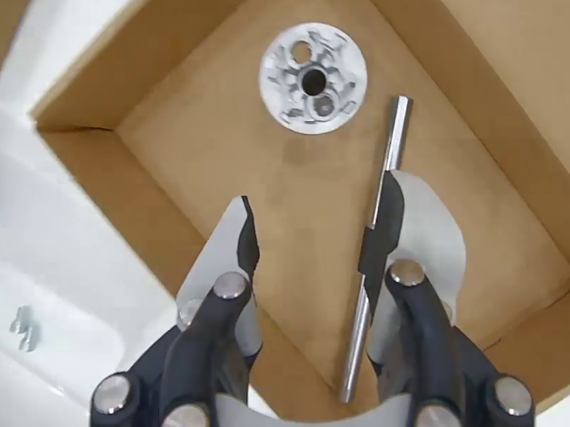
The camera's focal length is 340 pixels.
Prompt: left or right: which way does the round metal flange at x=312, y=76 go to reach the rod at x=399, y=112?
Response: Right

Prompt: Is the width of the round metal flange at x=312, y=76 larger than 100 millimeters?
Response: Nope

